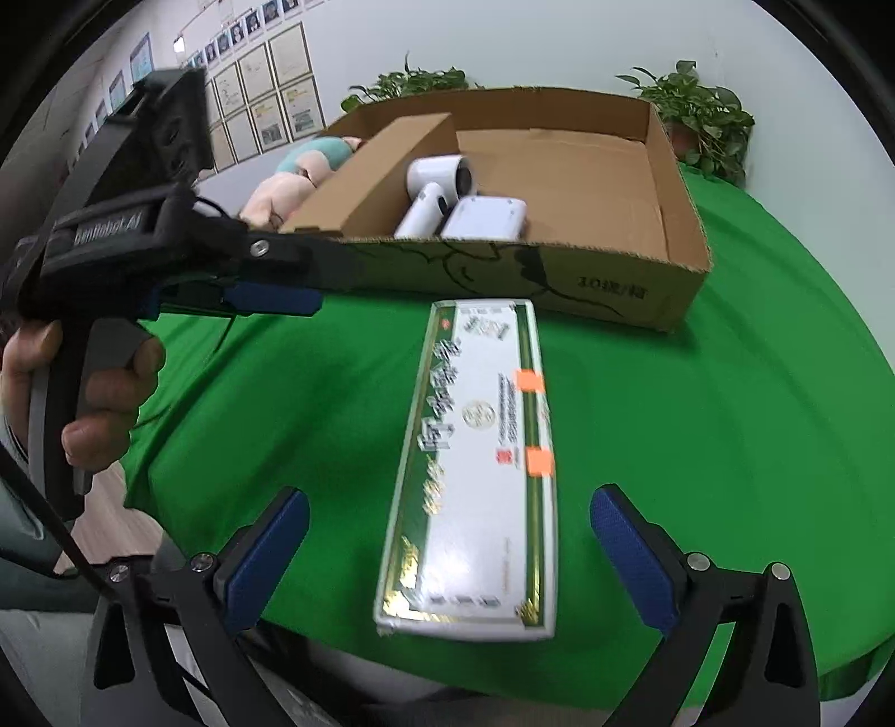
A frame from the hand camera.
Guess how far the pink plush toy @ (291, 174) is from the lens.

Roughly 30.0 centimeters.

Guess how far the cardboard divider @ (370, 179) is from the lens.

Roughly 29.9 centimeters.

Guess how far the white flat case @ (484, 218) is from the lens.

Roughly 28.7 centimeters.

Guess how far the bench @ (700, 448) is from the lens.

Roughly 17.1 centimeters.

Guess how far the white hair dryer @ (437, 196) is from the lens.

Roughly 30.4 centimeters.

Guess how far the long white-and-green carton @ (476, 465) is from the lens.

Roughly 15.3 centimeters.

